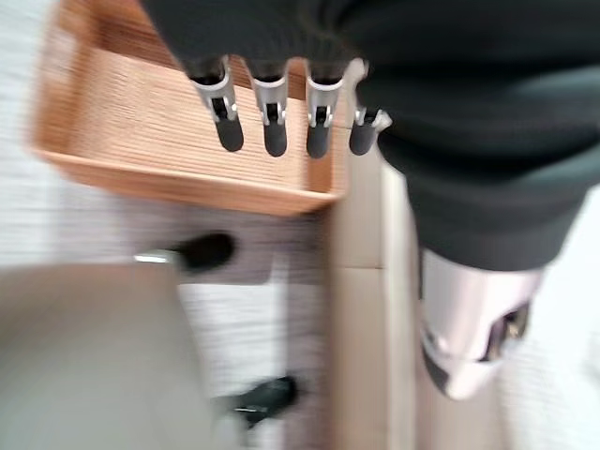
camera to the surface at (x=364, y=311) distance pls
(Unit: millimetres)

Approximately 414 millimetres.

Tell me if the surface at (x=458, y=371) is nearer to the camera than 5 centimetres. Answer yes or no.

No.

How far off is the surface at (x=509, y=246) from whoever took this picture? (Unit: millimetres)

Approximately 70 millimetres.

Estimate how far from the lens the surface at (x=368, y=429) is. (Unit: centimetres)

Approximately 39.6 centimetres.

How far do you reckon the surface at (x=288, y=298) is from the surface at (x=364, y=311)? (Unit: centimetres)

Approximately 24.9 centimetres.

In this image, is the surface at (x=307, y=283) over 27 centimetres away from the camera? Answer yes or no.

Yes.

